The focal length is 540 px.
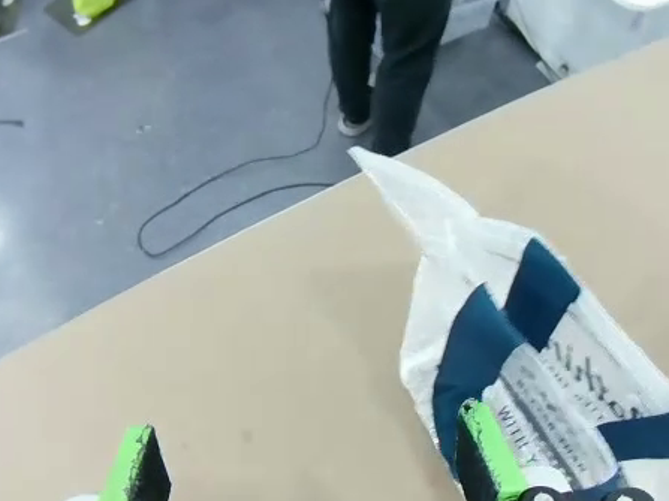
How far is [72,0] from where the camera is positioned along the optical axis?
6.821ft

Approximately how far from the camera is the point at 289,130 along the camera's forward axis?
170.2 cm

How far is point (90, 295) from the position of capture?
1.475 metres

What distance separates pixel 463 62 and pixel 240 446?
5.766 ft

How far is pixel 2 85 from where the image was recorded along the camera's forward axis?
186.4cm

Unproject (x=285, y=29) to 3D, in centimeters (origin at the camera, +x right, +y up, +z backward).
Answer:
(-18.4, 83.2, -192.0)

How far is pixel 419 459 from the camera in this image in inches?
17.79

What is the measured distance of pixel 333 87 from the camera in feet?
5.850

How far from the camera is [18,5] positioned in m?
2.085

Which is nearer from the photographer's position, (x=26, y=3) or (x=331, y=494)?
(x=331, y=494)

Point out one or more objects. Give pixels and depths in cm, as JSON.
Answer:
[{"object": "bag", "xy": [558, 352], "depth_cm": 29.6}]

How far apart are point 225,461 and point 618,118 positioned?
0.607 meters

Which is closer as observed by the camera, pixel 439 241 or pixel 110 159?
pixel 439 241

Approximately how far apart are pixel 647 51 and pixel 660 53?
0.082 ft

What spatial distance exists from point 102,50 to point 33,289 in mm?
1002

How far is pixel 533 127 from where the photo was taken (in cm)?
60.7

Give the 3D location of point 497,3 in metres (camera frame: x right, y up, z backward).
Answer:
(0.665, 1.020, -2.008)
